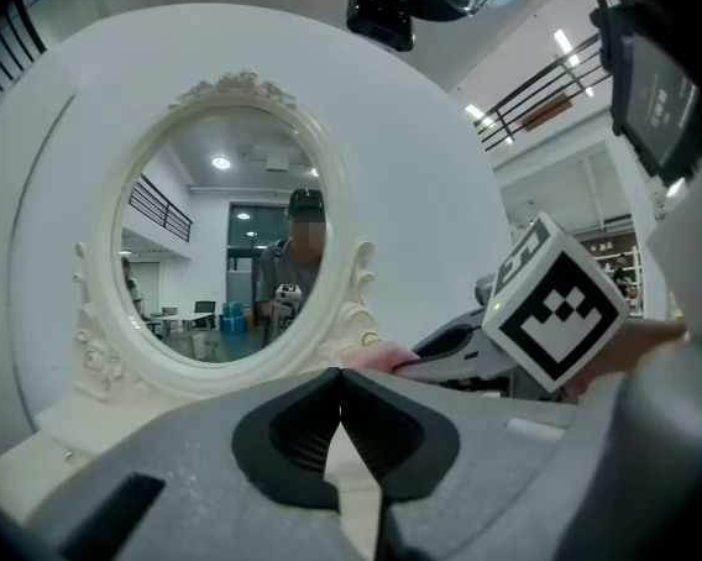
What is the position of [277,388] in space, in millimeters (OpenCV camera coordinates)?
(-33, 50, 75)

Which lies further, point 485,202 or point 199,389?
point 485,202

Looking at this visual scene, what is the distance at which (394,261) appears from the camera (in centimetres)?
42.4

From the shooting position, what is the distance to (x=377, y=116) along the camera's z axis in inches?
17.28

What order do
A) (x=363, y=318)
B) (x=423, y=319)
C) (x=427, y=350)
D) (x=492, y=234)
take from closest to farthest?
(x=427, y=350), (x=363, y=318), (x=423, y=319), (x=492, y=234)

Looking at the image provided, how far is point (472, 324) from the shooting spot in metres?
0.154

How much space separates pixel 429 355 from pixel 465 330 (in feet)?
0.161

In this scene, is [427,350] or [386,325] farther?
[386,325]

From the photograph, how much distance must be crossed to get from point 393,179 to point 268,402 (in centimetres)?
50.2

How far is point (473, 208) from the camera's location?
22.58 inches

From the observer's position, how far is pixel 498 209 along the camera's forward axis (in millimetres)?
660

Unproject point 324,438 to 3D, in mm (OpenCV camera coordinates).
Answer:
(-13, 86, 83)

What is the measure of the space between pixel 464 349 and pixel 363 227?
1.029ft

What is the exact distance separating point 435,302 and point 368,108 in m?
0.583

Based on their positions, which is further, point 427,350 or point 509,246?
point 509,246

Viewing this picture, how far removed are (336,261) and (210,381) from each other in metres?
0.297

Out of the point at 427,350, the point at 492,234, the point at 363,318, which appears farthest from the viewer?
the point at 492,234

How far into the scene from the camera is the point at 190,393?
0.716ft

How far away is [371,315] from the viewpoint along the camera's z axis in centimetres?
34.6

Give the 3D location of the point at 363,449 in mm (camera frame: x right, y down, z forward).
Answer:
(8, 90, 80)

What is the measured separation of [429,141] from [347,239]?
1.665 feet

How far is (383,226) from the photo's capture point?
41.6cm

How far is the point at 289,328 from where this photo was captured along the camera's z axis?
0.294m
